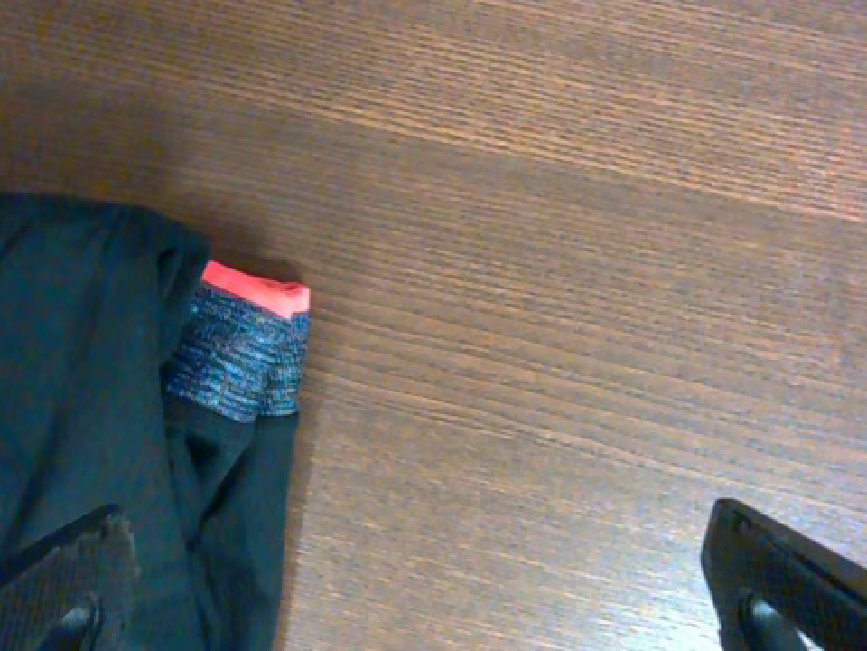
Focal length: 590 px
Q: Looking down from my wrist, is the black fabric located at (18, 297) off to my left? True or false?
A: true
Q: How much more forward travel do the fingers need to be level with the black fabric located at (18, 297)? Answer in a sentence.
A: Along where the gripper points, the separation between its tips and the black fabric located at (18, 297) is 9.6 centimeters.
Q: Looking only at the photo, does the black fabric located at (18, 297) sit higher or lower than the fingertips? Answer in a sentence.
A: The black fabric located at (18, 297) is higher in the photo.
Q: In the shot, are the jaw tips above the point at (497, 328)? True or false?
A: False.
